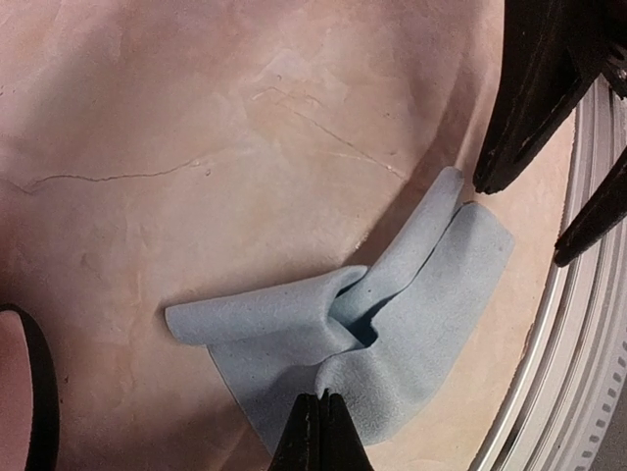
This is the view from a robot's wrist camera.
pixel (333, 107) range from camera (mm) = 115
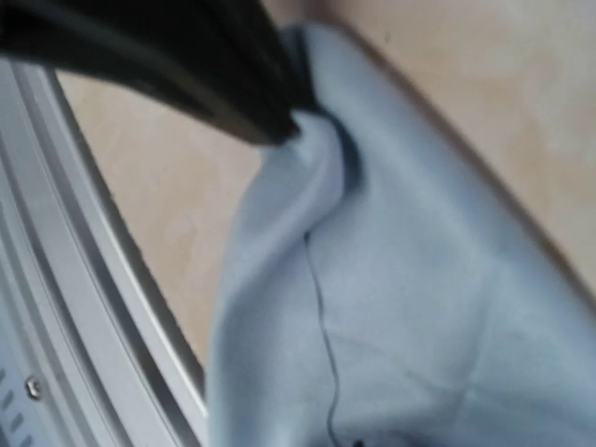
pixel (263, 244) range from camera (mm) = 94
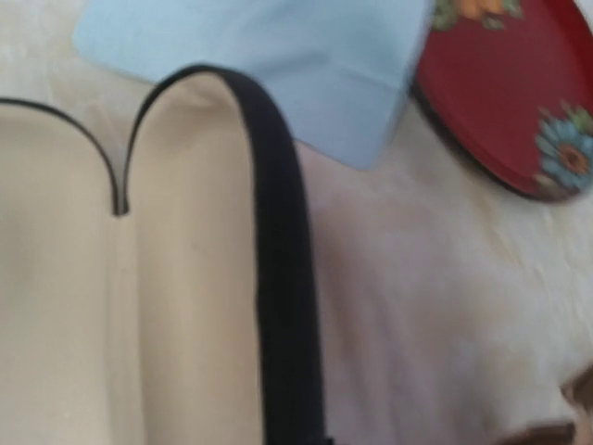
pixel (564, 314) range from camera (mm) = 222
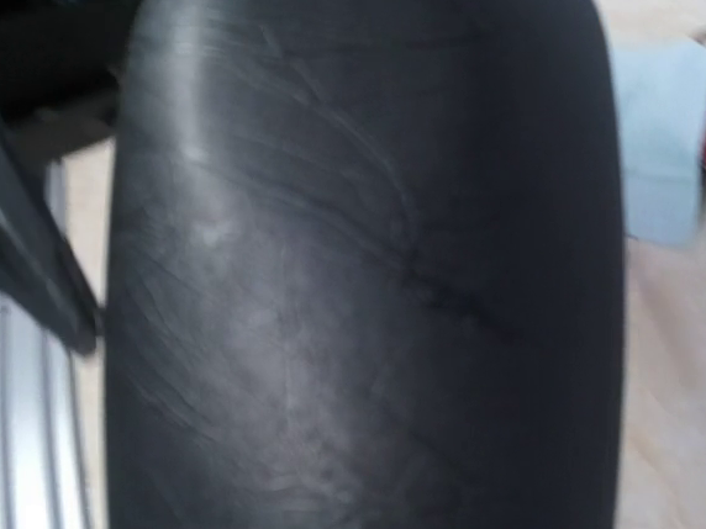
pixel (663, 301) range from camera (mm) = 280
